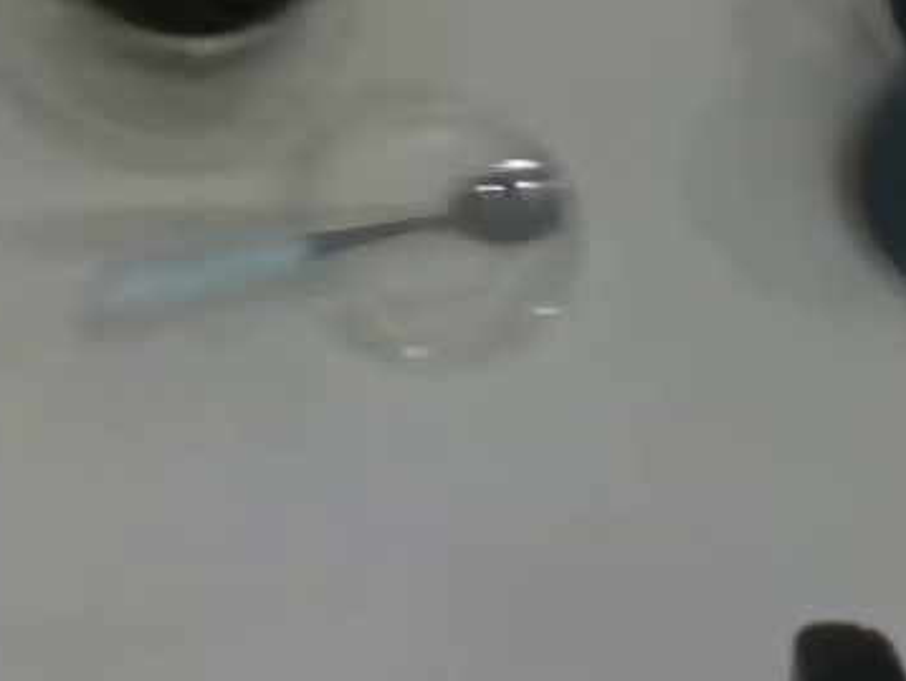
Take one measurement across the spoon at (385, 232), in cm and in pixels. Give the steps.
Real size ≈ 14.6 cm
Opposite edges: (95, 306), (564, 188)
Size in the image = √((564 - 95)² + (306 - 188)²) = 484 px
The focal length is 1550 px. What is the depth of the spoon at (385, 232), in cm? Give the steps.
Distance from the camera = focal length · real size / size in the image = 1550 · 14.6 / 484 = 46.8 cm
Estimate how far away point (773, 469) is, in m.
0.490
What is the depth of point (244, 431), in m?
0.446
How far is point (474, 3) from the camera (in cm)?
50.4
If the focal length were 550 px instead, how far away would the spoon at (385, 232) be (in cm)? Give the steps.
Distance from the camera = focal length · real size / size in the image = 550 · 14.6 / 484 = 16.6 cm
